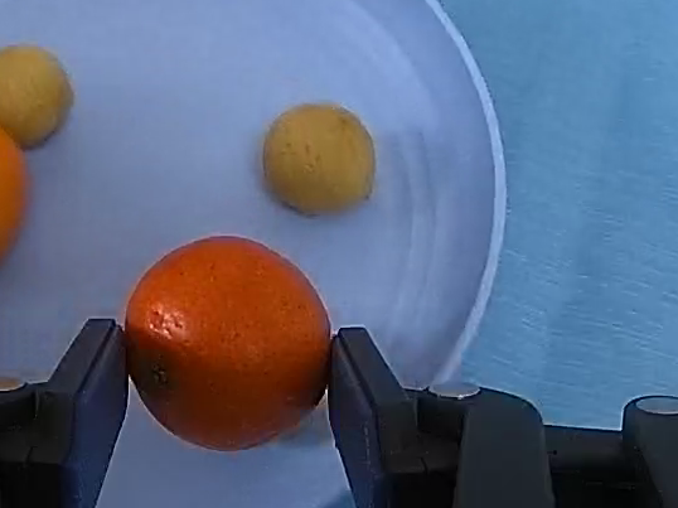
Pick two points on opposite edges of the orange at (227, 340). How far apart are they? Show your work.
True span: about 3.2 cm
Opposite edges: (180, 247), (275, 436)
Span in the image = sqrt((275 - 180)^2 + (436 - 247)^2) = 212 px
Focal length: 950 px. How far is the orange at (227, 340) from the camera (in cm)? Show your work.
Distance from the camera = focal length * true span / span in the image = 950 * 3.2 / 212 = 14.3 cm
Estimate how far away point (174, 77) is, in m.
0.247
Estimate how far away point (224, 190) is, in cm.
22.8
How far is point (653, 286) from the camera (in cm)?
21.0
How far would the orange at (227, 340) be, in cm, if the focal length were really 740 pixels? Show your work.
Distance from the camera = focal length * true span / span in the image = 740 * 3.2 / 212 = 11.2 cm
